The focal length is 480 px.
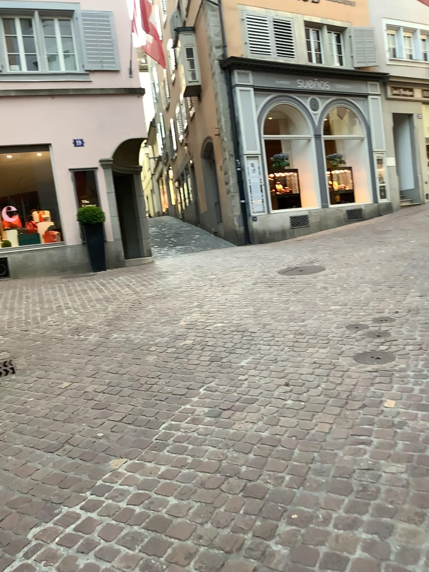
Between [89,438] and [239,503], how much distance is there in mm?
1129

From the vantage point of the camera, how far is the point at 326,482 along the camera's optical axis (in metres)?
2.10

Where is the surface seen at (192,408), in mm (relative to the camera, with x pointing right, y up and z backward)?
(-135, -819, -3021)

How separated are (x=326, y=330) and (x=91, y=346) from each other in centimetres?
221

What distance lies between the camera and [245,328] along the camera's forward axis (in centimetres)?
457

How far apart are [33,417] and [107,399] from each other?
0.49 m

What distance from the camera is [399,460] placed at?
2172 millimetres

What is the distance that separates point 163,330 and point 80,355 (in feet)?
2.82

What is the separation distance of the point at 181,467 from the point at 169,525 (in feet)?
1.40

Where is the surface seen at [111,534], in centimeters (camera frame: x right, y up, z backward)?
(-42, -105, -197)

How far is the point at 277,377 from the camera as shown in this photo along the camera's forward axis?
3.34 meters

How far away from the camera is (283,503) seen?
2010 millimetres

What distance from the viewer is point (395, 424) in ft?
8.18

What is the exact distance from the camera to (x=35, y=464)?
2.58 meters

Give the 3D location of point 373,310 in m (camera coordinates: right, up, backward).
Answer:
(1.56, -0.30, -4.66)

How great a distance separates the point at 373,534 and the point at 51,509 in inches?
55.3

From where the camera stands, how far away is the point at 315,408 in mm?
2797

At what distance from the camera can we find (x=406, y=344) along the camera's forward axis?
3.67 m
